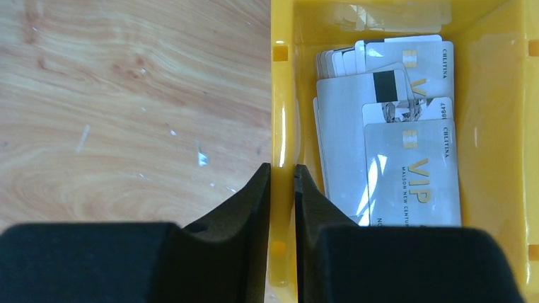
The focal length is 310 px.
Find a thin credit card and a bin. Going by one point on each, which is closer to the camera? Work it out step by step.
Thin credit card: at (411, 175), depth ≈ 17.3 cm
Bin: at (482, 8), depth ≈ 14.2 cm
Compare the depths: 14.2 < 17.3
Closer: bin
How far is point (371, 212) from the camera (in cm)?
17.5
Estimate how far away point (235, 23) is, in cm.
21.8
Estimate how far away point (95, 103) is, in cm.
22.5
